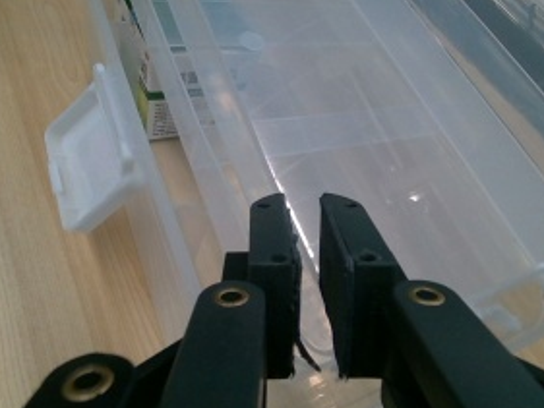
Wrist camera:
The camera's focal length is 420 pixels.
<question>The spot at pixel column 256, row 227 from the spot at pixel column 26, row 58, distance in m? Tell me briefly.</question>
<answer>Around 0.320 m.</answer>
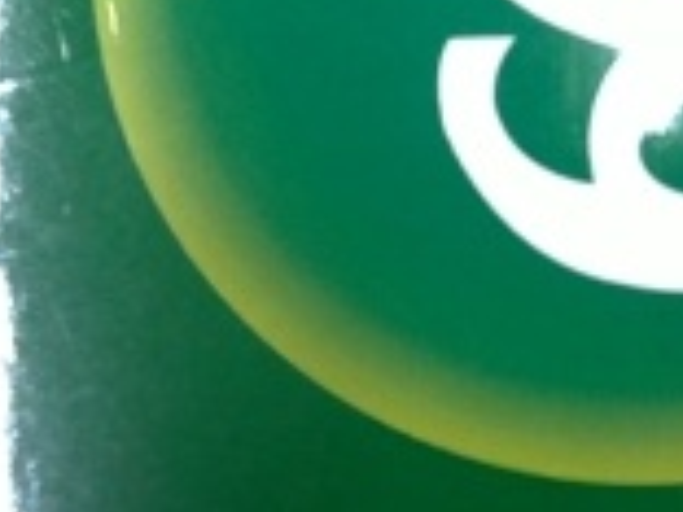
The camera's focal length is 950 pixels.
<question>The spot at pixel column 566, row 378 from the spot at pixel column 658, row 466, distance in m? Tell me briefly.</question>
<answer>Around 0.009 m.</answer>
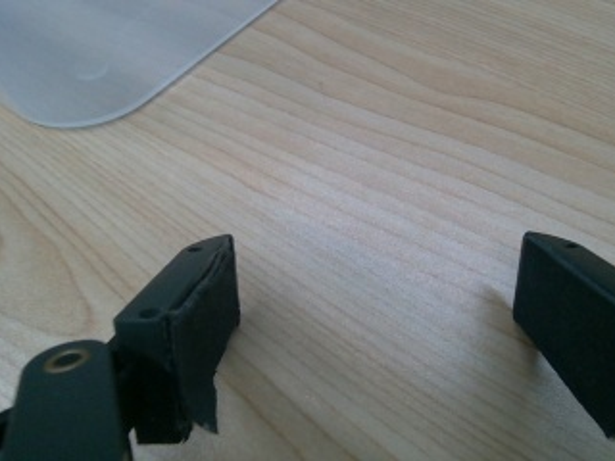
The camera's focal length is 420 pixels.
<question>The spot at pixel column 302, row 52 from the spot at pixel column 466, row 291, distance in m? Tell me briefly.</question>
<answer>Around 0.106 m.</answer>
